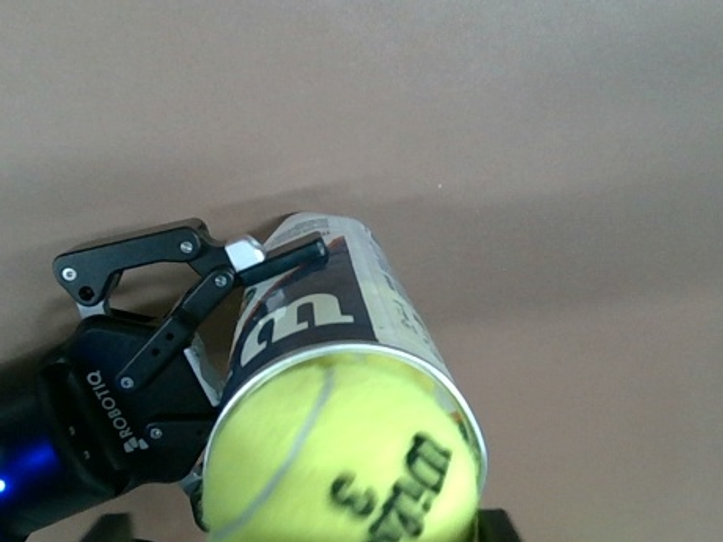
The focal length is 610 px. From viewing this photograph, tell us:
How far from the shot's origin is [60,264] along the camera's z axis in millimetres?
235

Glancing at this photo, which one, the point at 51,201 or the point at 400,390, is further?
the point at 51,201

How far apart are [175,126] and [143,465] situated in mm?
174

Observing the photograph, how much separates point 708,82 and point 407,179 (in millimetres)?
178

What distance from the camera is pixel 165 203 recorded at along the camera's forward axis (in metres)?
0.333

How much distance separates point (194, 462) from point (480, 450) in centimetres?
14.4

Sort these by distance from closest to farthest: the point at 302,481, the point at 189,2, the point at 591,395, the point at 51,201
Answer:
1. the point at 302,481
2. the point at 189,2
3. the point at 51,201
4. the point at 591,395

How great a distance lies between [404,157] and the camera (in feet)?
1.123

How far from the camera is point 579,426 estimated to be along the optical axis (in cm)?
41.6

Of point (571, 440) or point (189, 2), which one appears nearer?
point (189, 2)

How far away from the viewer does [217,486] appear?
13.7cm

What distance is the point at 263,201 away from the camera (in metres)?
0.340

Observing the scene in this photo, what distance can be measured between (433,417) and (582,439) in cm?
32.6

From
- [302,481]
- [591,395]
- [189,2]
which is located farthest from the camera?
[591,395]

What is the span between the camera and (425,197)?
1.152 ft

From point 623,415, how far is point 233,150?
31.2 centimetres

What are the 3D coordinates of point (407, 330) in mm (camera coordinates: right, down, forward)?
(13, 17, 172)

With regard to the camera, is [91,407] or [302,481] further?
[91,407]

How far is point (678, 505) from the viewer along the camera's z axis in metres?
0.450

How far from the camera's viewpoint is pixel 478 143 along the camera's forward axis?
34.5cm

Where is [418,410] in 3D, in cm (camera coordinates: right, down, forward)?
(1.3, 3.1, 13.5)

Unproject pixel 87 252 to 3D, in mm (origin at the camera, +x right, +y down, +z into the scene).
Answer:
(-107, -7, 234)
